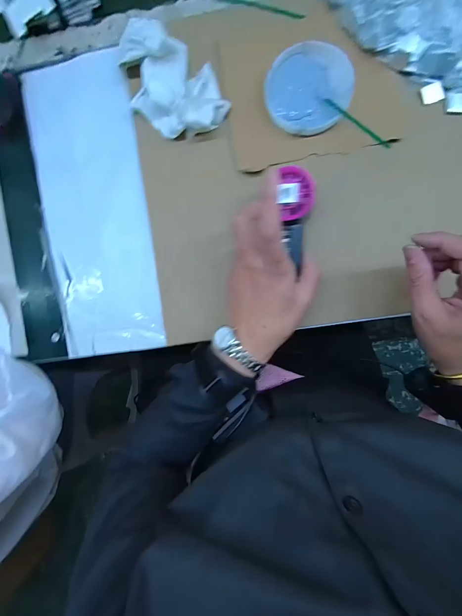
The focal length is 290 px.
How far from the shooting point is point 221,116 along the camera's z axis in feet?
1.18

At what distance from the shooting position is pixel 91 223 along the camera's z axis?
38.9 centimetres

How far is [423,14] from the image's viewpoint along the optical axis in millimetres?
320

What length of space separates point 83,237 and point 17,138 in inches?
6.54

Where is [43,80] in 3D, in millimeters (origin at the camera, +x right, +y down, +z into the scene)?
(-255, -310, 397)

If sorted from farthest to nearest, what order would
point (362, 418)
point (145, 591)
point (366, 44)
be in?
point (366, 44) → point (362, 418) → point (145, 591)

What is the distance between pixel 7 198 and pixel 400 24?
0.54 m

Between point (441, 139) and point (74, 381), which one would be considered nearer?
point (441, 139)

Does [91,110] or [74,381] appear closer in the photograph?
[91,110]

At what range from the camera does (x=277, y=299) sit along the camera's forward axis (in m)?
0.29

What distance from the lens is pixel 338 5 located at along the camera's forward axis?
0.34 m

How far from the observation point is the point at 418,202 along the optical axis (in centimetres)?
44.4

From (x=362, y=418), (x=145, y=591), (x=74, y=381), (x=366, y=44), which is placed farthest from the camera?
(x=74, y=381)

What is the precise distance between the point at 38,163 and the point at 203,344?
0.34m

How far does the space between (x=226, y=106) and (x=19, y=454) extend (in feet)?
1.62

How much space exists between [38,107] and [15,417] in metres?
0.41

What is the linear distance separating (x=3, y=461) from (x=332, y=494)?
363 millimetres

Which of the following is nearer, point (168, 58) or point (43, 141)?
point (168, 58)

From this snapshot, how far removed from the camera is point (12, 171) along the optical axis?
0.41m

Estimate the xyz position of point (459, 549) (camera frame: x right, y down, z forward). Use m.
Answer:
(0.128, 0.135, 0.163)

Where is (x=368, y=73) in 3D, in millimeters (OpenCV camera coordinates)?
(172, -294, 366)

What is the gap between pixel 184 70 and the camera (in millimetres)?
369

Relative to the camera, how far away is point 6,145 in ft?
1.32
